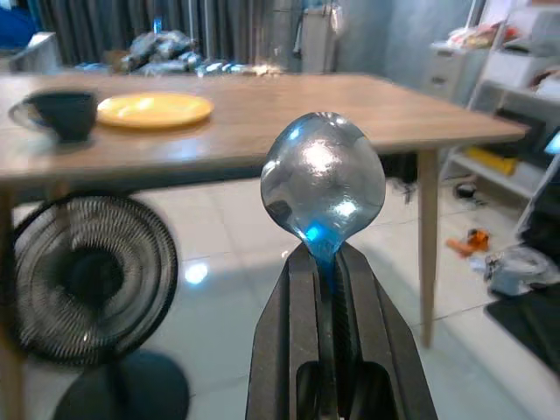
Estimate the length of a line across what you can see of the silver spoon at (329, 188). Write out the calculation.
True size ≈ 4.3 cm
Endpoints: (283, 228), (374, 151)
Size in pixels = √((374 - 283)² + (228 - 151)²) = 119 px
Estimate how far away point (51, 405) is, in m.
0.86
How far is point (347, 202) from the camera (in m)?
0.11
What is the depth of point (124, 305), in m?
0.64
